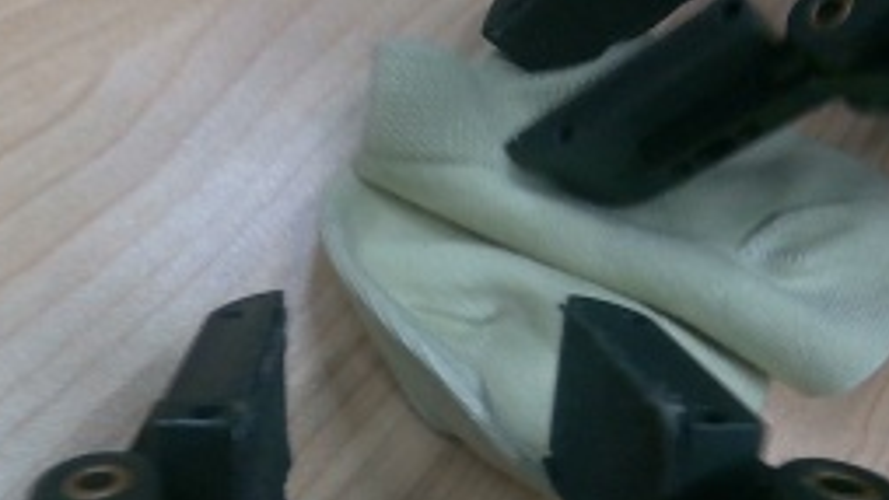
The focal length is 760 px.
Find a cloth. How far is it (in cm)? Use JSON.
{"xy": [768, 260], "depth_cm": 12.1}
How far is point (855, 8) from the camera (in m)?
0.090
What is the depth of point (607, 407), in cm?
8.0
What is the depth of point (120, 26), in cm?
14.0
